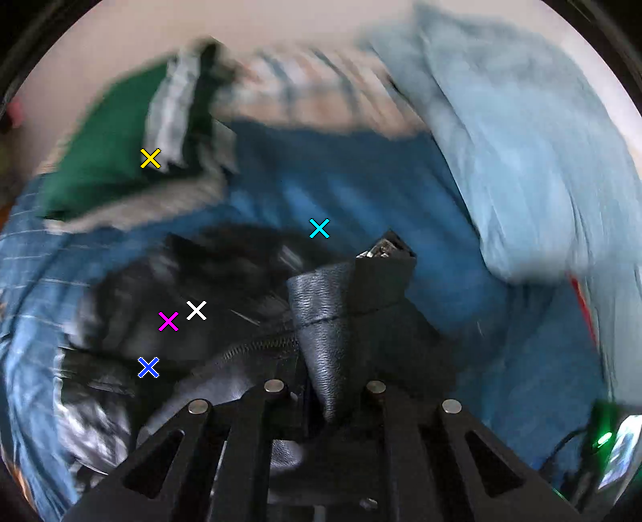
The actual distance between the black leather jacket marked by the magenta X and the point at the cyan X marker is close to 200 mm.
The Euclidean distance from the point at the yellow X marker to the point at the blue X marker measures 230 mm.
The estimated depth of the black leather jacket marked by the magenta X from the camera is 224 mm.
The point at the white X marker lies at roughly 233 mm from the camera.
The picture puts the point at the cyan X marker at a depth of 285 mm.
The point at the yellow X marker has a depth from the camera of 208 mm.
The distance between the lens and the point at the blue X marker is 197 mm.
